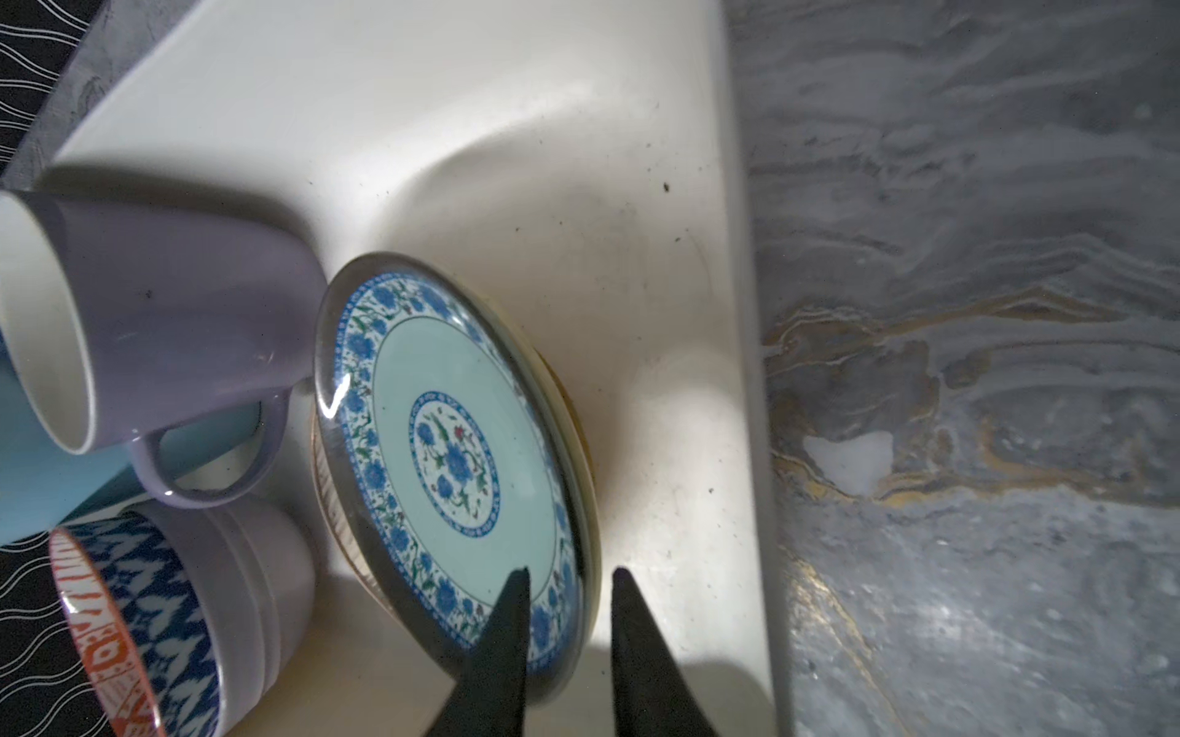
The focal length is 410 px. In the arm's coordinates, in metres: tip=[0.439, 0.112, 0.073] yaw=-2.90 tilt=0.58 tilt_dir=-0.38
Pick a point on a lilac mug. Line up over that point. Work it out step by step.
Lilac mug: pixel (157, 305)
Going straight down, the gripper lands at: (591, 557)
Offset right in the picture ~ -0.155 m
Offset up in the picture ~ 0.061 m
Picture right, in the arm's axes = (cos(yaw), sin(yaw)) = (cos(-2.90), sin(-2.90)) = (-0.971, -0.239)
Picture up, in the arm's axes = (-sin(yaw), cos(yaw)) = (0.239, -0.971)
Move = offset right * picture right + offset up * picture up = -0.155 * (-0.971, -0.239) + 0.061 * (0.239, -0.971) = (0.165, -0.022) m
Target = tip + move = (0.439, 0.112) + (0.165, -0.022) = (0.604, 0.090) m
Distance to move = sqrt(0.165**2 + (-0.022)**2) = 0.166 m
Lined up before the move (within 0.02 m)? 0.166 >= 0.02, so no
